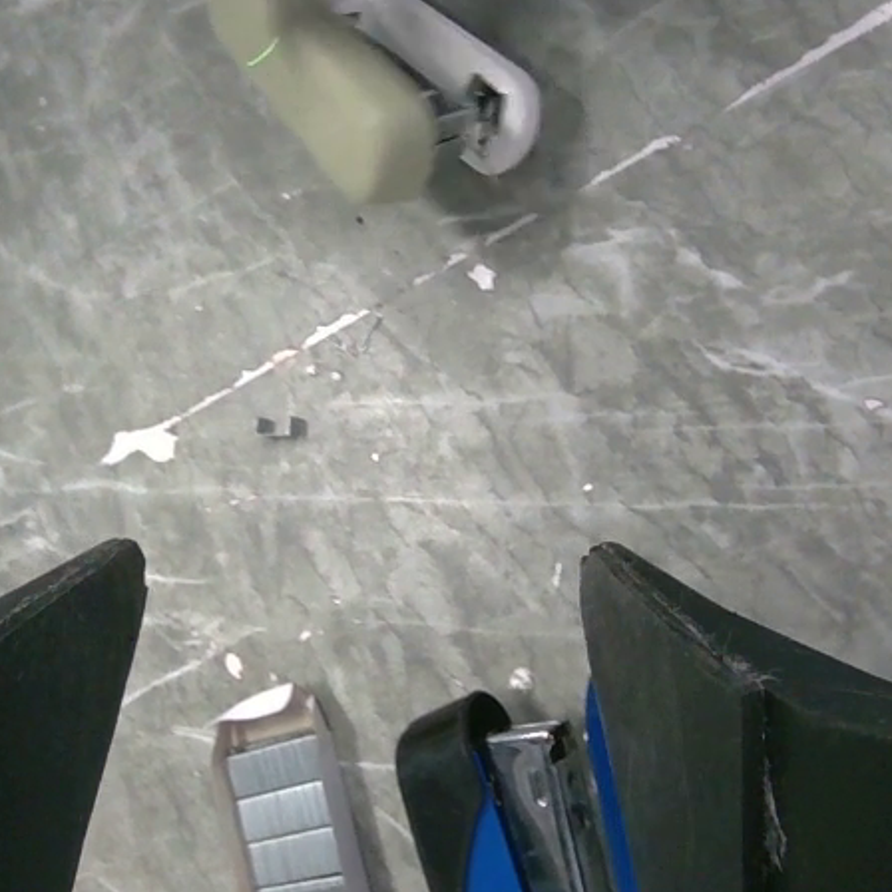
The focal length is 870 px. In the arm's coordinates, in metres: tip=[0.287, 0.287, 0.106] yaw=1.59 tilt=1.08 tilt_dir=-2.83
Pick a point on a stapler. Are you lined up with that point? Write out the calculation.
Stapler: pixel (387, 88)
Going straight down, the gripper lands at: (536, 566)
Error right in the image ≈ -0.019 m
Error up in the image ≈ 0.116 m
Image right, in the arm's axes = (cos(yaw), sin(yaw)) = (cos(1.59), sin(1.59)) = (-0.019, 1.000)
Image up, in the arm's axes = (-sin(yaw), cos(yaw)) = (-1.000, -0.019)
Move = error right × image right + error up × image up = -0.019 × (-0.019, 1.000) + 0.116 × (-1.000, -0.019) = (-0.116, -0.021) m
Goal = tip + move = (0.287, 0.287) + (-0.116, -0.021) = (0.171, 0.266) m
Length of the move = √((-0.116)² + (-0.021)²) = 0.118 m
Lined up (within 0.02 m)? 0.118 ≥ 0.02, so no
